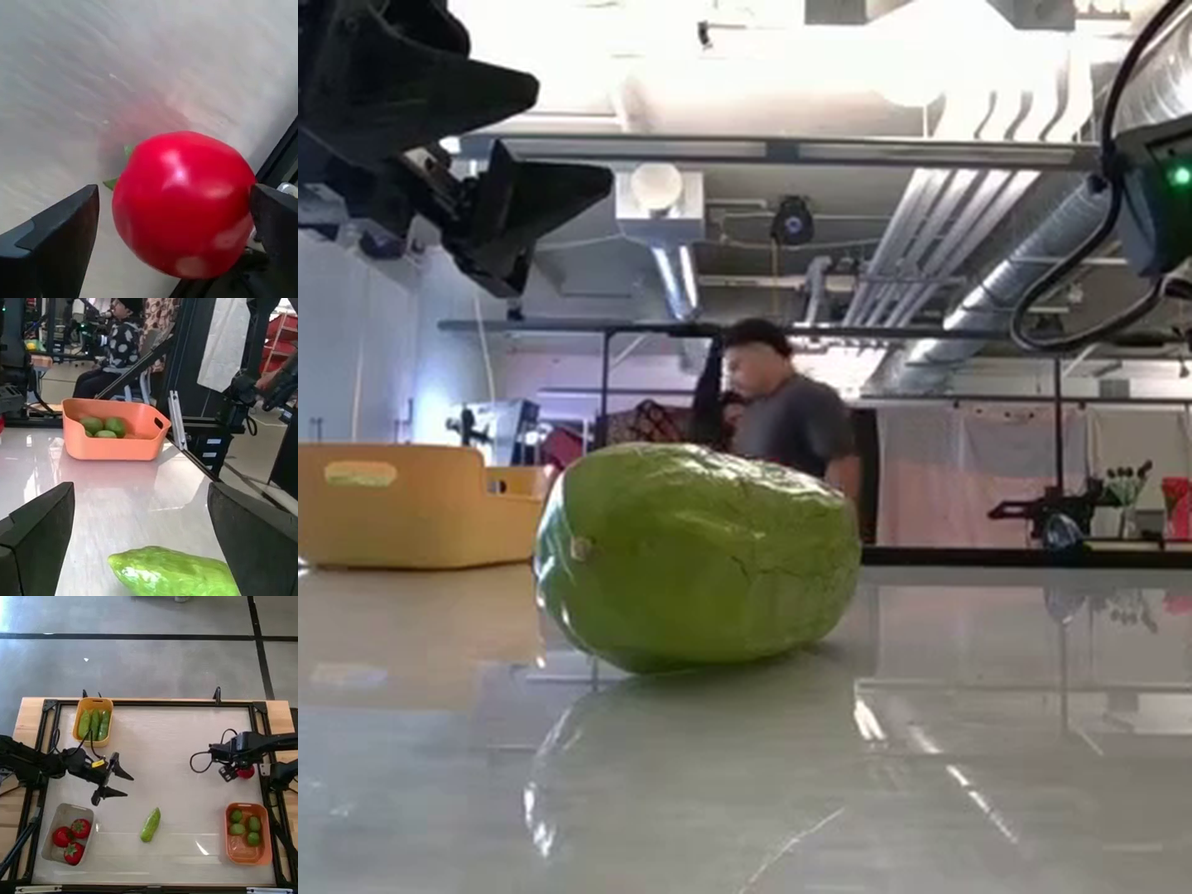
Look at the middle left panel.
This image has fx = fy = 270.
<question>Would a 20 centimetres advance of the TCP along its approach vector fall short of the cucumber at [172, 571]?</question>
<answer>nope</answer>
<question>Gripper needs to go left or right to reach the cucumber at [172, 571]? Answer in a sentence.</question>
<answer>Relative to the gripper, the cucumber at [172, 571] is on the right.</answer>
